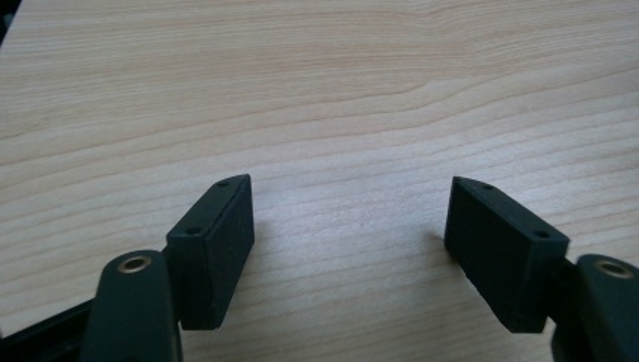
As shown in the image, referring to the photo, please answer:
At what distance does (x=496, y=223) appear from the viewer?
73mm

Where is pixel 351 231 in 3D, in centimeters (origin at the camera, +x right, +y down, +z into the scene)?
(1.1, 1.7, 11.2)

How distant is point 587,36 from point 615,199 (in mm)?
92

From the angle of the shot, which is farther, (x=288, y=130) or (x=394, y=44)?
(x=394, y=44)

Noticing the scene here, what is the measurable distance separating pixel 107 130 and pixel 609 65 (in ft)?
0.739

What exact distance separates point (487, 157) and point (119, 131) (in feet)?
0.481

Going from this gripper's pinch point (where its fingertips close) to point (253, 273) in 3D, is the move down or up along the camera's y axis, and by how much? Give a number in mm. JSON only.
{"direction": "down", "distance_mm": 22}

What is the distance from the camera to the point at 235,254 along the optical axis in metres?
0.079

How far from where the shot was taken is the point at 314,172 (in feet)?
0.404

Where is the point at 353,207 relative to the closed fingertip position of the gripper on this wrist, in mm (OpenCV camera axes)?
(2, 2, 3)

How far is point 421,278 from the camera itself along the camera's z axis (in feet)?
0.346

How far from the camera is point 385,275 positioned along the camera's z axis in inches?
4.16

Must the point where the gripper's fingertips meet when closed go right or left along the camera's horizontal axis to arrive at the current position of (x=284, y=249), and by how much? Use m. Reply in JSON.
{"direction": "left", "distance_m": 0.021}

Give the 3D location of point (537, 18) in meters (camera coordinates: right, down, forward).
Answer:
(0.113, -0.084, 0.168)

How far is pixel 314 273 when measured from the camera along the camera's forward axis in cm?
10.5

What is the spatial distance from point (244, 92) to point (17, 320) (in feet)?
0.355

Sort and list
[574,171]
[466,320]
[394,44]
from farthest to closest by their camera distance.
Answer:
[394,44] → [574,171] → [466,320]

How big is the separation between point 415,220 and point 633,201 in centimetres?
8.3

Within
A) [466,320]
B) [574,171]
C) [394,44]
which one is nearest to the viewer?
[466,320]

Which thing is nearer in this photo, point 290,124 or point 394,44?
point 290,124

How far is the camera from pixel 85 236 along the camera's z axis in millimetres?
110

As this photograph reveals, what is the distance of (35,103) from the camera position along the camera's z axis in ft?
0.451

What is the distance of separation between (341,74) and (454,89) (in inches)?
1.99

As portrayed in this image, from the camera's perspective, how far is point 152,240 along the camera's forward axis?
0.361 ft

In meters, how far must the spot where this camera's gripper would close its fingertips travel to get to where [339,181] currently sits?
0.011

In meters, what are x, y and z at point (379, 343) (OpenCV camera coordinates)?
(0.017, 0.048, 0.096)
